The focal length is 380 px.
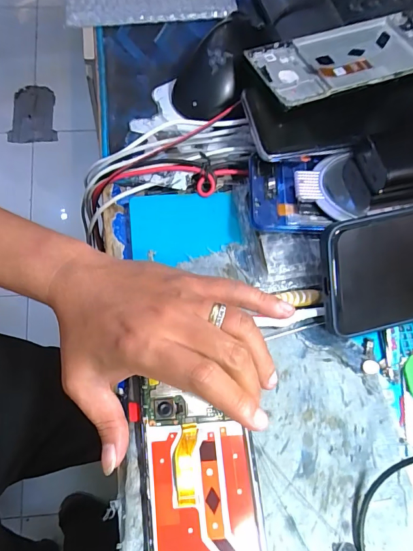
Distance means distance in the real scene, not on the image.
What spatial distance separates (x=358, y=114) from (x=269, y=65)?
8.5 cm

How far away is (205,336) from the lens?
0.21m

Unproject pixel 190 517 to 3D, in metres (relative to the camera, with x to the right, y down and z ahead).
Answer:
(-0.011, 0.156, 0.220)

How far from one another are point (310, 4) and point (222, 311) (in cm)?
35.0

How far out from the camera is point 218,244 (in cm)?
31.1

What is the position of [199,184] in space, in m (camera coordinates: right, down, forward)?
(-0.009, -0.073, 0.335)

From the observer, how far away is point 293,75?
34.4cm

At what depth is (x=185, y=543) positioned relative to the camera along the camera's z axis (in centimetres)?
21.3

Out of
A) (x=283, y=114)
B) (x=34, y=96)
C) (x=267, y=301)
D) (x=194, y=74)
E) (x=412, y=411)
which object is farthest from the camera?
(x=34, y=96)

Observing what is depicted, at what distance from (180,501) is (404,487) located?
152 millimetres

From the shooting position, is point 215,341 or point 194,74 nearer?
point 215,341

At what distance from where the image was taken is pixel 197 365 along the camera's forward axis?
0.20m

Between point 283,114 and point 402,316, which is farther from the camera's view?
point 283,114

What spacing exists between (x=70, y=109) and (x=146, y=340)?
56.78 inches

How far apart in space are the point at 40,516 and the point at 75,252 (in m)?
0.92

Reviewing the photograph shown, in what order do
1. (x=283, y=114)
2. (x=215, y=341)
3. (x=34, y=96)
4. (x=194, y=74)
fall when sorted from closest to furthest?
(x=215, y=341) < (x=283, y=114) < (x=194, y=74) < (x=34, y=96)

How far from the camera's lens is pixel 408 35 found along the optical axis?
0.39 m

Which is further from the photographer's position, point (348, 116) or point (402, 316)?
point (348, 116)

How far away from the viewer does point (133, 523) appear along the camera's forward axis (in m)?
0.21

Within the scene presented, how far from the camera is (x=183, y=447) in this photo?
0.24 m

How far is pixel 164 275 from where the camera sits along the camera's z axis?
0.831ft

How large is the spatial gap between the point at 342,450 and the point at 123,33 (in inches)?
17.12

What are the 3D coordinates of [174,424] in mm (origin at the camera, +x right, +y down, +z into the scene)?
(-23, 103, 242)
